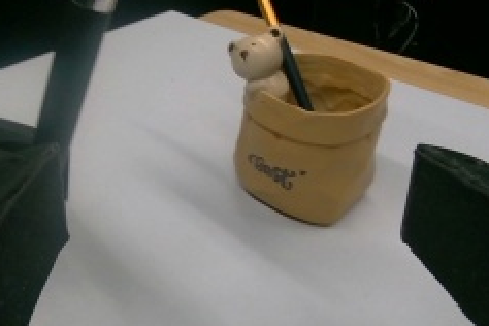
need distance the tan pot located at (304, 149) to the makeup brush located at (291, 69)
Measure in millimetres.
~55 millimetres

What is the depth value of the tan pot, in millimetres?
~234 millimetres

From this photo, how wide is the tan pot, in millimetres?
~73 millimetres

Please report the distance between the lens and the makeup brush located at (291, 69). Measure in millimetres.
~262 millimetres

